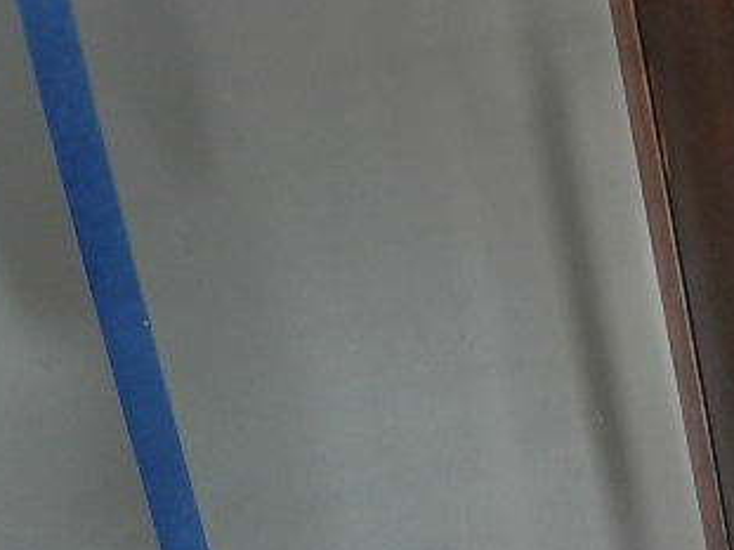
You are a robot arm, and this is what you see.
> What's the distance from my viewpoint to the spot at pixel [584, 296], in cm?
roughly 27.5 cm
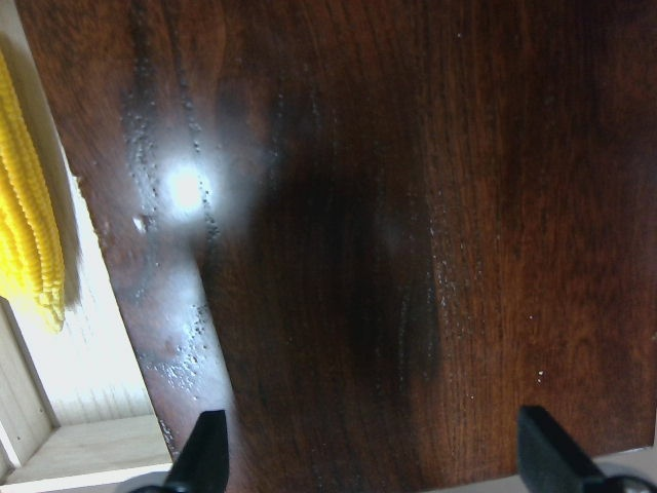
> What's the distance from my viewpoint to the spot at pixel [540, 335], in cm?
roughly 23.7 cm
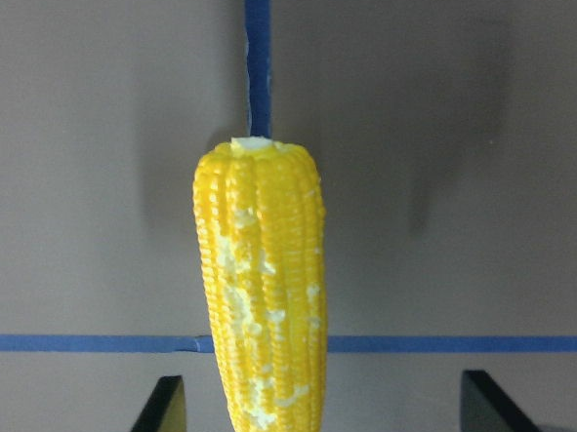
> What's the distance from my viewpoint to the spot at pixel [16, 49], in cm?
roughly 18.3 cm
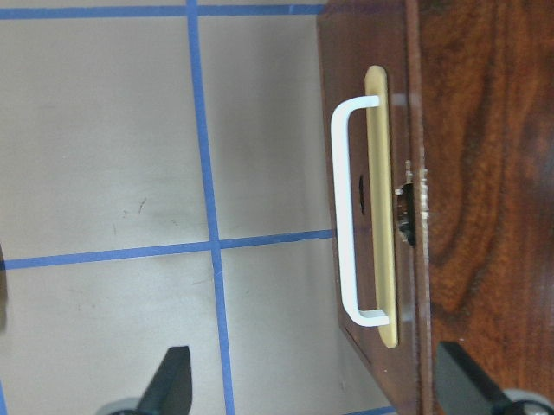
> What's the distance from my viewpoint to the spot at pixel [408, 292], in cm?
roughly 26.9 cm
